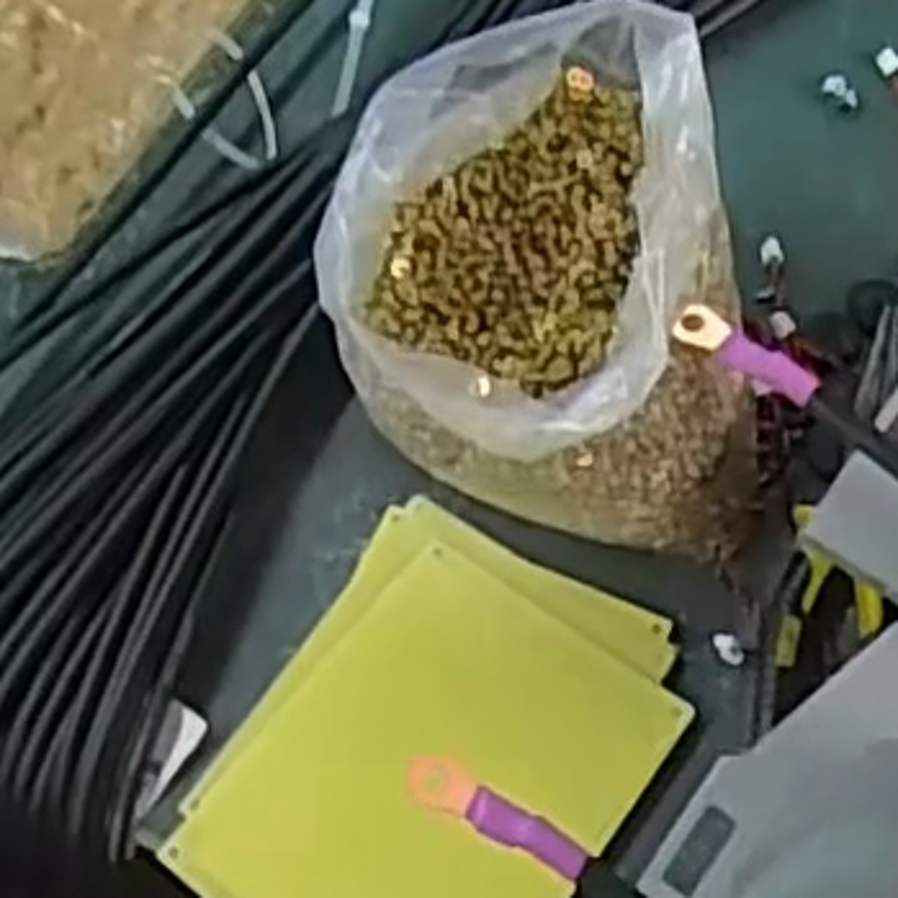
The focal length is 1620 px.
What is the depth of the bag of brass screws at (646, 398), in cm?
61.8
